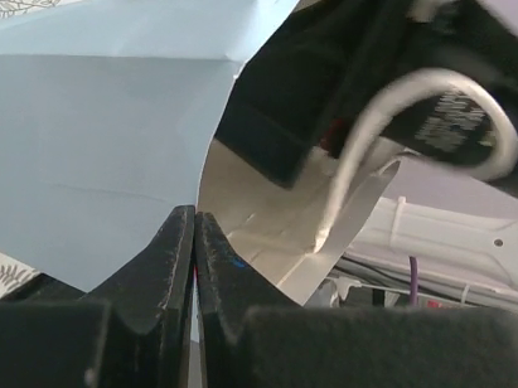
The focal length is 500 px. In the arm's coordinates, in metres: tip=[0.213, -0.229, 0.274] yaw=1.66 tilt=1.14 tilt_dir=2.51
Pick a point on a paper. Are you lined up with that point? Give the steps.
Paper: pixel (58, 132)
Spot straight below the gripper: (118, 207)
Error right in the image ≈ -0.004 m
Error up in the image ≈ 0.024 m
Image right, in the arm's axes = (cos(yaw), sin(yaw)) = (cos(1.66), sin(1.66)) = (-0.089, 0.996)
Image up, in the arm's axes = (-sin(yaw), cos(yaw)) = (-0.996, -0.089)
Move = error right × image right + error up × image up = -0.004 × (-0.089, 0.996) + 0.024 × (-0.996, -0.089) = (-0.024, -0.006) m
New position = tip + move = (0.213, -0.229) + (-0.024, -0.006) = (0.189, -0.235) m
Distance to move = √((-0.024)² + (-0.006)²) = 0.025 m
Lined up (within 0.02 m)? 0.025 ≥ 0.02, so no
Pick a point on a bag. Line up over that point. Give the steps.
Bag: pixel (82, 106)
Spot straight below the gripper: (118, 207)
Error right in the image ≈ -0.008 m
Error up in the image ≈ 0.034 m
Image right, in the arm's axes = (cos(yaw), sin(yaw)) = (cos(1.66), sin(1.66)) = (-0.089, 0.996)
Image up, in the arm's axes = (-sin(yaw), cos(yaw)) = (-0.996, -0.089)
Move = error right × image right + error up × image up = -0.008 × (-0.089, 0.996) + 0.034 × (-0.996, -0.089) = (-0.033, -0.011) m
New position = tip + move = (0.213, -0.229) + (-0.033, -0.011) = (0.180, -0.240) m
Distance to move = √((-0.033)² + (-0.011)²) = 0.035 m
Lined up to begin with (within 0.02 m)? 0.035 ≥ 0.02, so no
